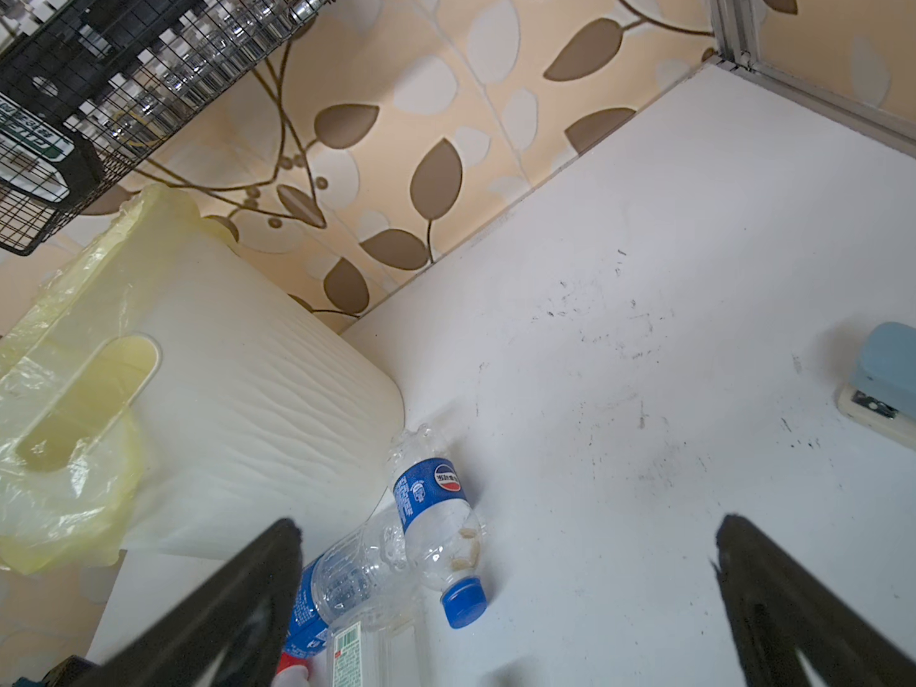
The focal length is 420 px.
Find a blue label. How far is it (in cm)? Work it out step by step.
Pixel: (427, 486)
Edge pixels: (396, 504), (456, 474)
Size in pixels = √((456 − 396)² + (504 − 474)²) = 67 px
Physical size ≈ 5.4 cm
Distance = focal length × physical size / size in pixels = 420 × 5.4 / 67 = 33.9 cm
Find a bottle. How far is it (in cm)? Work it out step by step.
Pixel: (440, 522)
Edge pixels: (404, 540), (475, 514)
Size in pixels = √((475 − 404)² + (540 − 514)²) = 76 px
Physical size ≈ 5.8 cm
Distance = focal length × physical size / size in pixels = 420 × 5.8 / 76 = 32.1 cm
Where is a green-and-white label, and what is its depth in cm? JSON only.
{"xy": [42, 144], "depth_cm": 32.9}
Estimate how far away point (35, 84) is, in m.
0.303
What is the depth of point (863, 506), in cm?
24.2
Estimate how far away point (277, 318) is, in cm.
37.9
